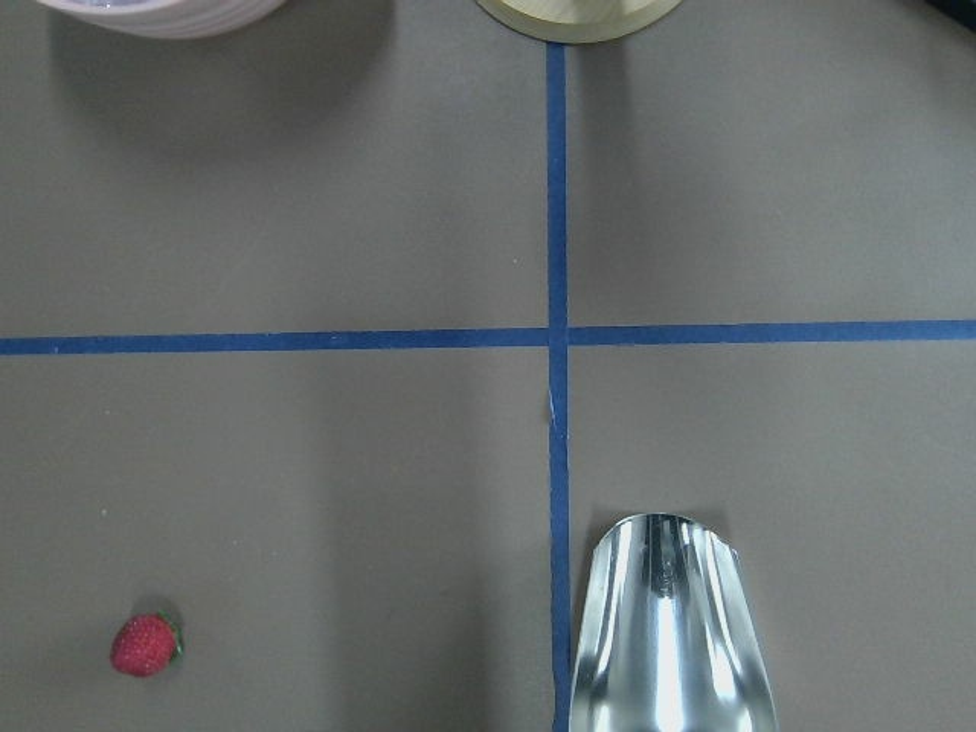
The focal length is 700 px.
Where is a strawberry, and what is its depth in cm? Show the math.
Pixel: (147, 644)
Edges: (124, 625), (165, 666)
Span in pixels = √((165 − 124)² + (666 − 625)²) = 58 px
Physical span ≈ 3.1 cm
Depth = focal length × physical span / span in pixels = 700 × 3.1 / 58 = 37.4 cm
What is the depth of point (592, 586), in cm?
36.6
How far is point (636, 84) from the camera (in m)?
0.38
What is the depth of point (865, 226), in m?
0.36
